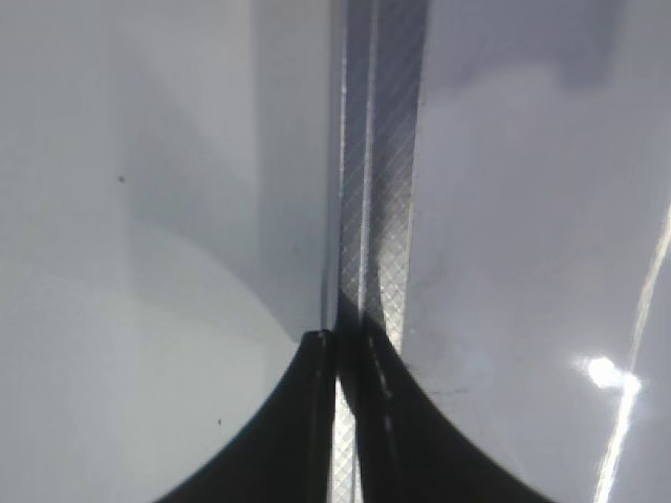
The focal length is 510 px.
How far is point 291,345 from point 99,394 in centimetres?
4.8

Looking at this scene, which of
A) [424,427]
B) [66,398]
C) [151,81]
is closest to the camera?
[424,427]

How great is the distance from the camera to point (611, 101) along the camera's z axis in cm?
11.9

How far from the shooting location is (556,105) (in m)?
0.119

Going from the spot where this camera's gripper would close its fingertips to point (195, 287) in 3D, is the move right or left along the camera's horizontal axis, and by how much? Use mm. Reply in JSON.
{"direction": "left", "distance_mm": 34}

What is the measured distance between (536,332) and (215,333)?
0.086 m

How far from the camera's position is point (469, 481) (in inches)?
2.55

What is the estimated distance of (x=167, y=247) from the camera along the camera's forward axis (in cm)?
11.3

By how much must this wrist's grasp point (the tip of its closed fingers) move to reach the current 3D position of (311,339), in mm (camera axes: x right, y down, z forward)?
(-8, -8, -7)

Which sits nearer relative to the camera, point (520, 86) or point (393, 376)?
point (393, 376)

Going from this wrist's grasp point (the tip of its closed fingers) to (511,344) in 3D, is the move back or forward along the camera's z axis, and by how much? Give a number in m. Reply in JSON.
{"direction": "forward", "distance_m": 0.022}

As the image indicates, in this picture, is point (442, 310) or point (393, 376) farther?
point (442, 310)

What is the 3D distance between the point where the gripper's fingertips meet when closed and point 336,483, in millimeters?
38

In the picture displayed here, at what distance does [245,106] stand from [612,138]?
0.281ft

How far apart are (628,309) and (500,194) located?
52mm

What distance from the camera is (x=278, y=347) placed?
12.6 cm

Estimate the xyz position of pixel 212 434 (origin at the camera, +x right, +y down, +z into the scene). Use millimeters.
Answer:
(-31, 51, 133)

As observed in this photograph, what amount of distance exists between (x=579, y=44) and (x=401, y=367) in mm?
80

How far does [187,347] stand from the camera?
12.3 centimetres

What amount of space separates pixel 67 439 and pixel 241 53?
10.3 cm

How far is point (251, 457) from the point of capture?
71 mm

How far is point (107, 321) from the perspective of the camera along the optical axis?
0.119 meters

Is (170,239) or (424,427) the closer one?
(424,427)

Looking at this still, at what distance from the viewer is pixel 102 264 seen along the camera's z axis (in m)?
0.113

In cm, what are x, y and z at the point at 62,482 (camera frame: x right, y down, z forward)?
(-7.0, 6.4, 13.3)

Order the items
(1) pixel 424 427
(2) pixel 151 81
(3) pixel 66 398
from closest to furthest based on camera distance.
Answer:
(1) pixel 424 427 < (2) pixel 151 81 < (3) pixel 66 398

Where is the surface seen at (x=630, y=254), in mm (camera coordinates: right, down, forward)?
(77, 5, 135)
